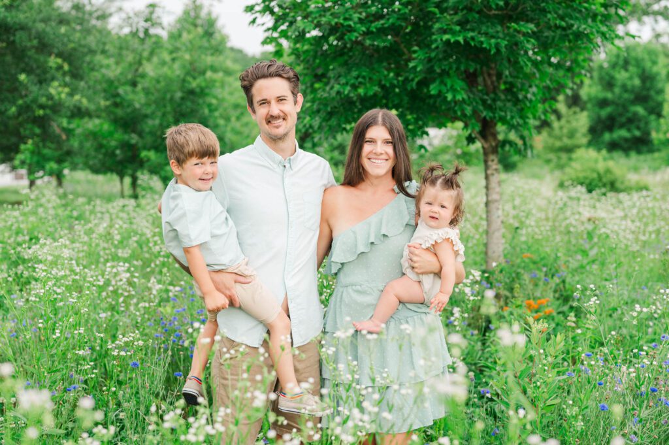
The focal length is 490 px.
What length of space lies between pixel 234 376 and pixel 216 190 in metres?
0.98

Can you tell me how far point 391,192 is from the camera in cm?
284

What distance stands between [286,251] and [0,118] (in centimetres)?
1419

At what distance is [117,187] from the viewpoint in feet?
58.1

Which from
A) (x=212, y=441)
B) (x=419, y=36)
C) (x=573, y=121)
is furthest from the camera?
(x=573, y=121)

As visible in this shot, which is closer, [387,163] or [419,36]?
[387,163]

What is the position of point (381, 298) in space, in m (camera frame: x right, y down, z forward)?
(0.25, 0.39, 2.57)

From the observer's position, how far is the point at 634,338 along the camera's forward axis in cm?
376

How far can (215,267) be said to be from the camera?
8.16 feet

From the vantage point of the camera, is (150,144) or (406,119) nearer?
(406,119)

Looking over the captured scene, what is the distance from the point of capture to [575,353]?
133 inches

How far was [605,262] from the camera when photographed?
4.99 metres

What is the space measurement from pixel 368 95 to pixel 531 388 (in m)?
3.27

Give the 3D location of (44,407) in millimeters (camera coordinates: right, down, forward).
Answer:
(-984, 626, 1676)

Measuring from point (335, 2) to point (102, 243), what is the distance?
12.2 ft

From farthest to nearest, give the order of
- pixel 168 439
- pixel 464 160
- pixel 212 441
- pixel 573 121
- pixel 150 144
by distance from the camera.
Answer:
pixel 573 121 > pixel 464 160 > pixel 150 144 > pixel 212 441 > pixel 168 439

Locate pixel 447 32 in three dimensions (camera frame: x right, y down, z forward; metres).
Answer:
(0.95, -1.59, 4.15)

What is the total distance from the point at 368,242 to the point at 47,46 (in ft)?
47.0

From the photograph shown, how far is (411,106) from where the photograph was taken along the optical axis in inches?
198

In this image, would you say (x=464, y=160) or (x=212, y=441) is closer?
(x=212, y=441)

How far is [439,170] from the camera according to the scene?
2787mm

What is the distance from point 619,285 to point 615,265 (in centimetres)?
36

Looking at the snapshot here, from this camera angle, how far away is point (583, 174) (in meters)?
12.8
